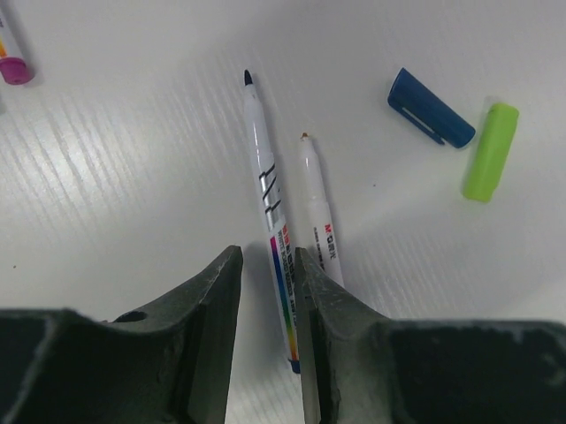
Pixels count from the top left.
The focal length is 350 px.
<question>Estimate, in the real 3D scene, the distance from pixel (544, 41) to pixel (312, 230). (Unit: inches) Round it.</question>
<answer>5</answer>
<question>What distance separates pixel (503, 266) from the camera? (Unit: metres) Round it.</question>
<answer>0.16</answer>
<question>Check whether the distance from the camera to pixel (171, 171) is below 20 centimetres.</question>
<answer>yes</answer>
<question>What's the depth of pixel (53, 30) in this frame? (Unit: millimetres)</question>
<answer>145</answer>
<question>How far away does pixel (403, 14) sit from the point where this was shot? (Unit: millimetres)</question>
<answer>148</answer>
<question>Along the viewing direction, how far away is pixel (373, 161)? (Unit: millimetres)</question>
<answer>154</answer>
